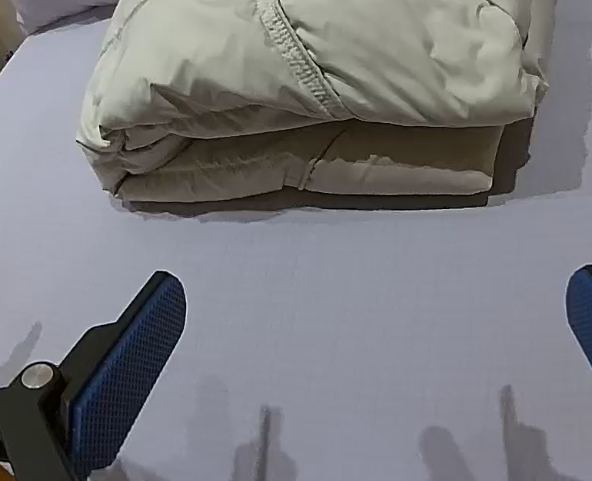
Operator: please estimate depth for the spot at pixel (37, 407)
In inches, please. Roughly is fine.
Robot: 3
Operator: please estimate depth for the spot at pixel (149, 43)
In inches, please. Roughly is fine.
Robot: 9
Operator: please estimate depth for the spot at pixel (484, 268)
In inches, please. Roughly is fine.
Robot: 8
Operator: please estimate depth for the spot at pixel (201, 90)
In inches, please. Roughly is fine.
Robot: 8
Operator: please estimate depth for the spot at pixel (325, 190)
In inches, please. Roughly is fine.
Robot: 10
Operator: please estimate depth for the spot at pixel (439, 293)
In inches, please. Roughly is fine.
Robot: 8
